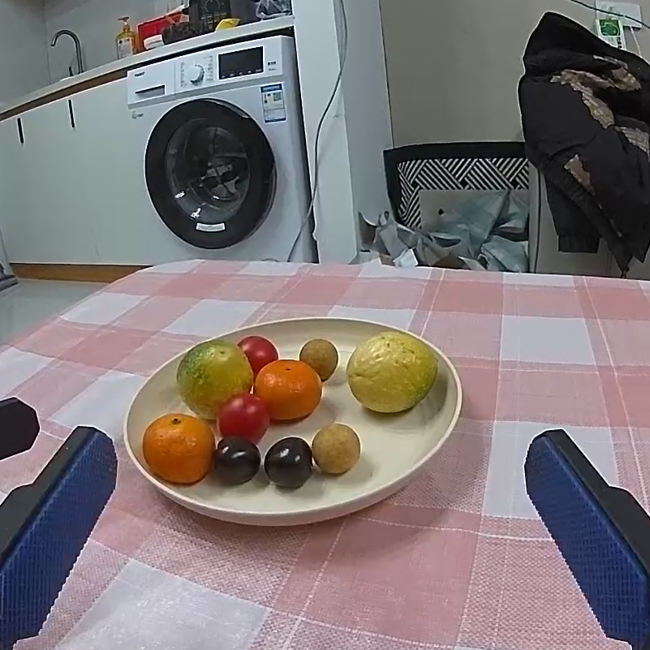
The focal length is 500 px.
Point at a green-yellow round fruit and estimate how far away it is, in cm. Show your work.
Position in the image: (394, 368)
Endpoints: (361, 402), (421, 342)
Size in pixels = √((421 - 361)² + (402 - 342)²) = 85 px
Physical size ≈ 5.0 cm
Depth = focal length · physical size / size in pixels = 500 · 5.0 / 85 = 29.4 cm
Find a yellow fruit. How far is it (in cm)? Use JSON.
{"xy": [318, 353], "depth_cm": 32.9}
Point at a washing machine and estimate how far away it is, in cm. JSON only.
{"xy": [218, 115], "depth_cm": 138.9}
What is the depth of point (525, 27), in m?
1.46
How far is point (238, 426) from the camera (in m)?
0.26
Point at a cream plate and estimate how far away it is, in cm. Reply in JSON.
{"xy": [399, 445], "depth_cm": 26.6}
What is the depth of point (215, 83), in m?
1.37
